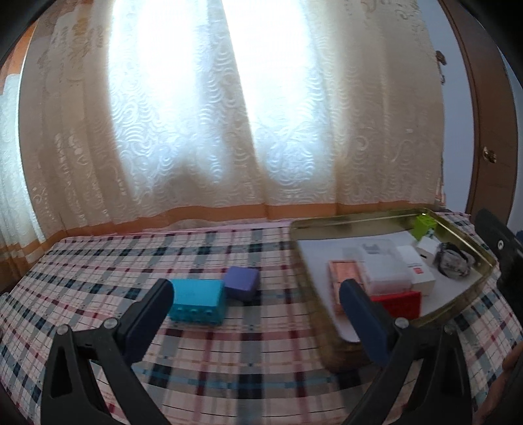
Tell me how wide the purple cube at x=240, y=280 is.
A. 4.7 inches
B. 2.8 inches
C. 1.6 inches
C
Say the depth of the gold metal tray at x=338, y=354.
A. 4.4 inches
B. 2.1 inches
A
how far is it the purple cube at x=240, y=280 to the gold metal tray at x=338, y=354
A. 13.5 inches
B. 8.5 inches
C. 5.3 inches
C
